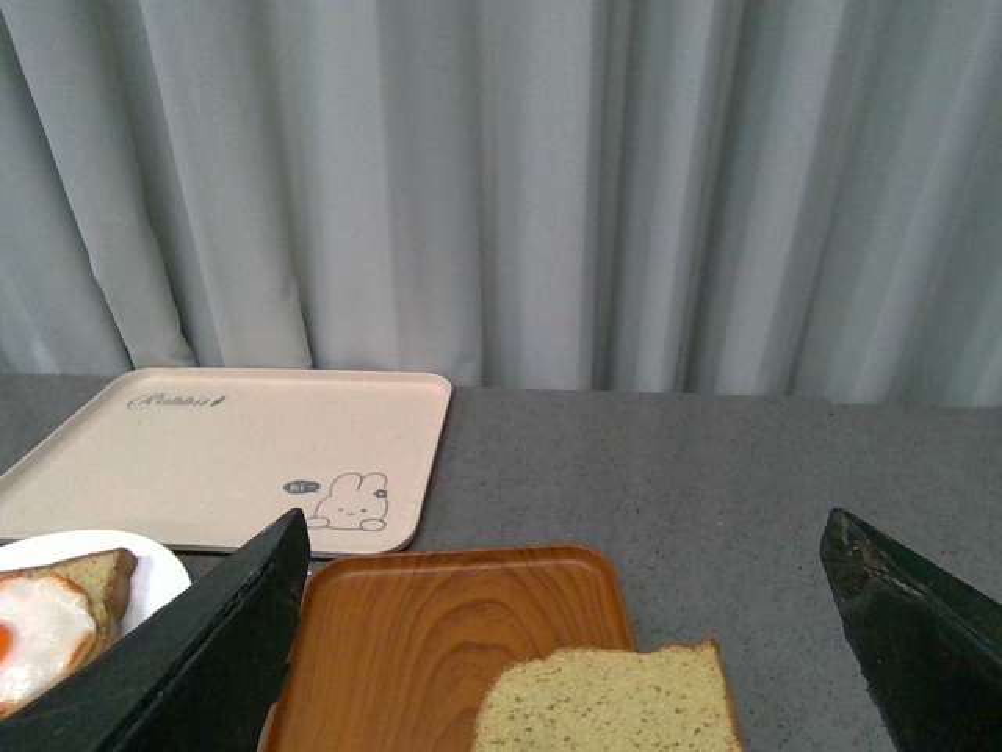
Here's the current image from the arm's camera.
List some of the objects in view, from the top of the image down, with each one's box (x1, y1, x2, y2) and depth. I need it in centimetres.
1. gray curtain: [0, 0, 1002, 406], 61.5 cm
2. white plate: [0, 530, 191, 634], 41.6 cm
3. brown wooden tray: [261, 545, 634, 752], 40.3 cm
4. bread slice: [0, 548, 136, 666], 38.2 cm
5. fried egg: [0, 575, 96, 718], 35.5 cm
6. bread slice: [473, 639, 742, 752], 34.1 cm

